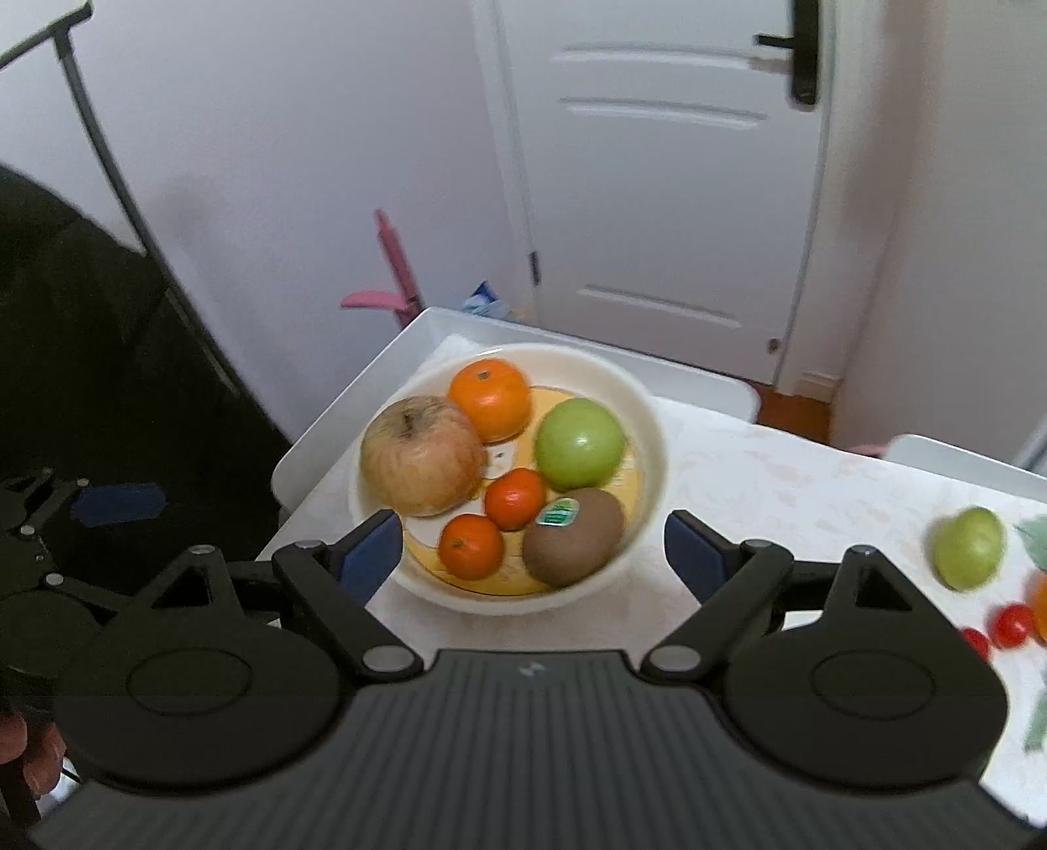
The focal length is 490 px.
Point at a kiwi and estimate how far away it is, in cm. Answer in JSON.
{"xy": [572, 537], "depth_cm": 23.6}
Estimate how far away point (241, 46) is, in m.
0.493
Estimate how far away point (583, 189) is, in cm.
116.7
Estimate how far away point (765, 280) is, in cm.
110.1
